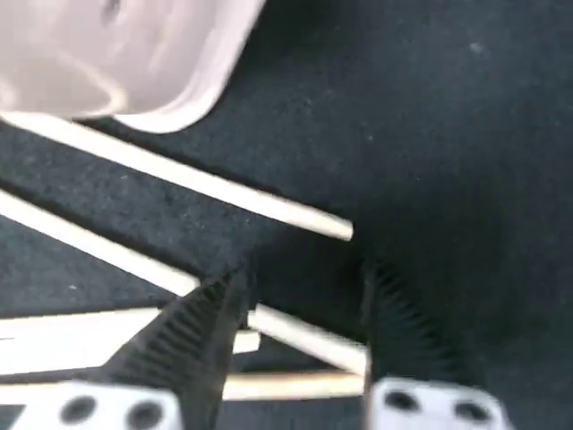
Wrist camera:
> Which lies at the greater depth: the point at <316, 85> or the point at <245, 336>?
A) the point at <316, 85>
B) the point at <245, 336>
B) the point at <245, 336>
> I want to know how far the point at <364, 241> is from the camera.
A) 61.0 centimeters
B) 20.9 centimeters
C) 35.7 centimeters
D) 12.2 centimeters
D) 12.2 centimeters
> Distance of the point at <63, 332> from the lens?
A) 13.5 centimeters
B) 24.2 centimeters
A) 13.5 centimeters
